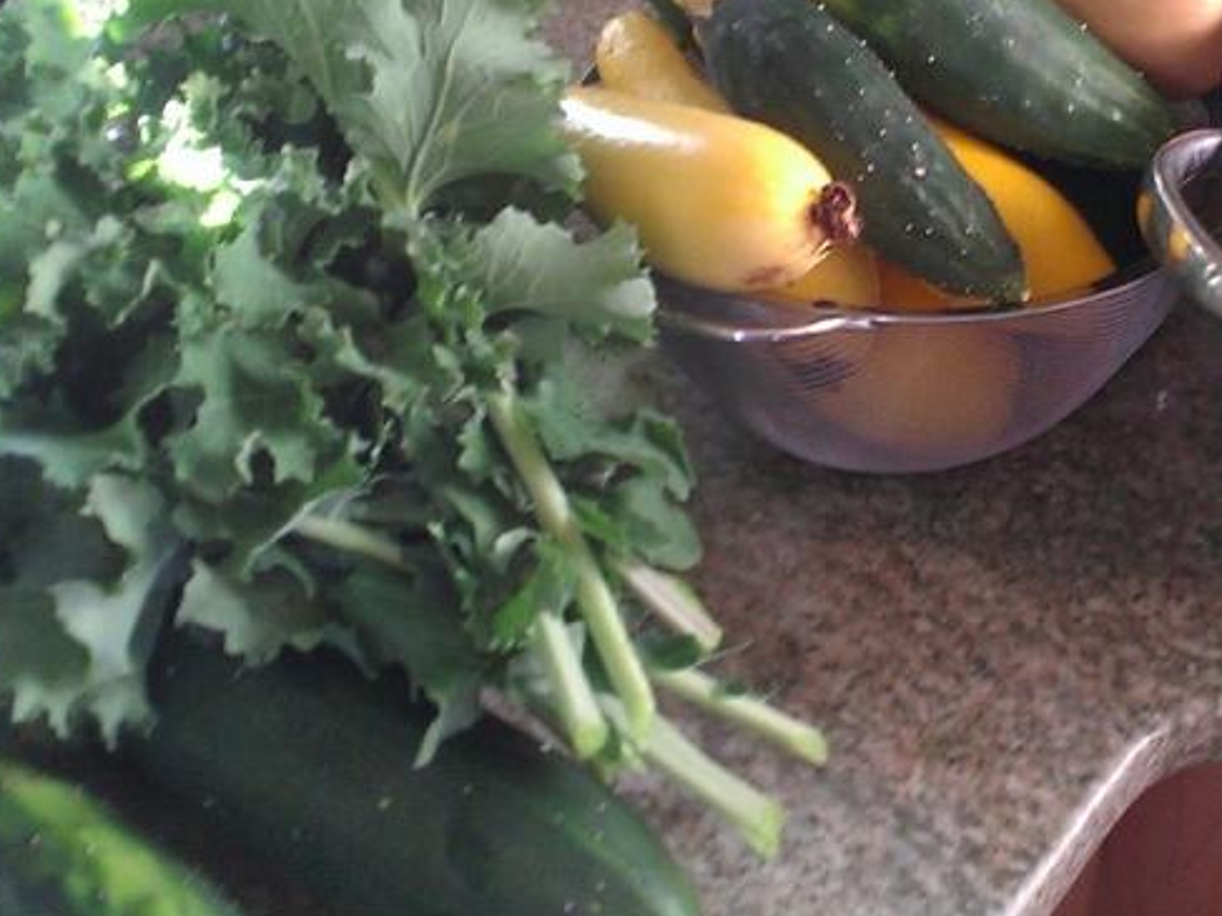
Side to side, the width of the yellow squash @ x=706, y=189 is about 6.2 cm.
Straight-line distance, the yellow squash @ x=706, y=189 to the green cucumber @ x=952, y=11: 13.7 cm.
